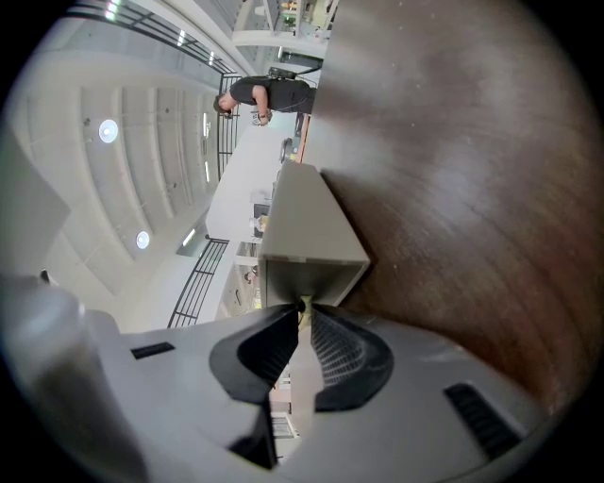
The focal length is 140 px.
How far is the spot at <330, 327> from the spot at <385, 193>, in feet?
Answer: 0.3 feet
Length of the straight line joining the spot at <220, 137> and the spot at <218, 235>, in feet?
Answer: 11.0 feet
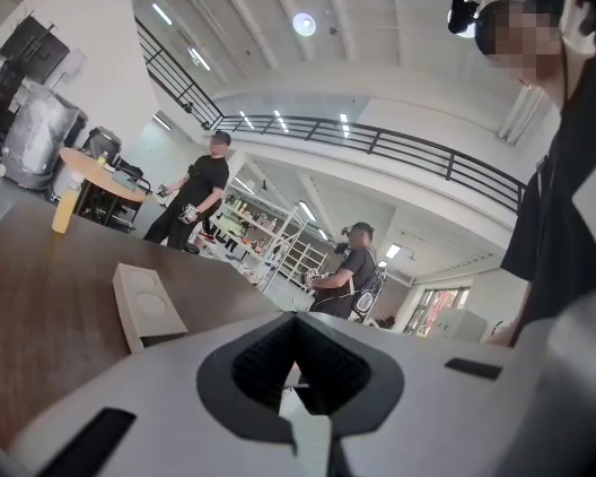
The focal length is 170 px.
How far is the spot at <230, 271> from the spot at <246, 152>, in feet?
Answer: 9.7 feet
Length of the straight line joining the spot at <216, 183> and the spot at <260, 141>, in feet?
Answer: 6.6 feet
